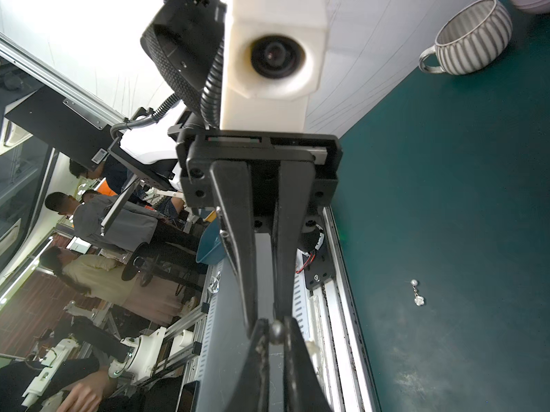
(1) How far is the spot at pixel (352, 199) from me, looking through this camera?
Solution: 502 millimetres.
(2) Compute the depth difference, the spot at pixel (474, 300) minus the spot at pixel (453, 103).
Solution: -153 millimetres.
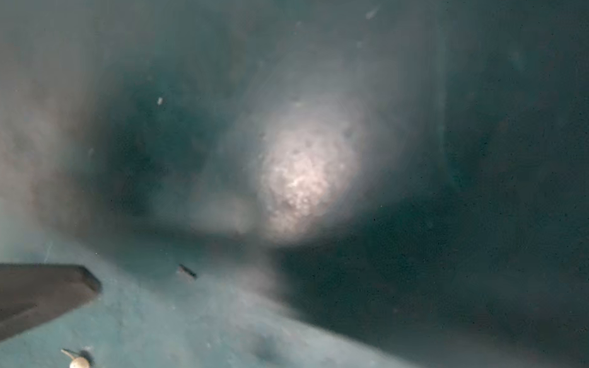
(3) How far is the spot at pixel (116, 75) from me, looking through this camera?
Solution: 103 millimetres.
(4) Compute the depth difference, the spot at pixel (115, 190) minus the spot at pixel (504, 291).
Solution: 27 millimetres.
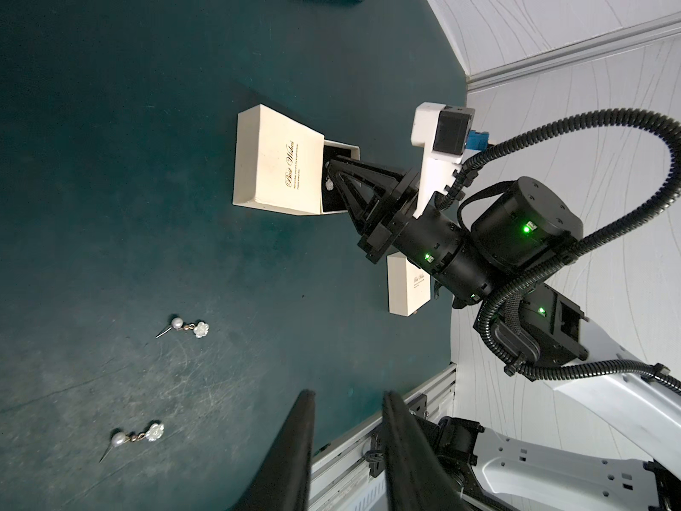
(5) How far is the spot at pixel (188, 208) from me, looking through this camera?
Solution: 234 millimetres.
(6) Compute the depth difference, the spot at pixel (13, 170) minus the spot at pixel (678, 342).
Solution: -344 millimetres.
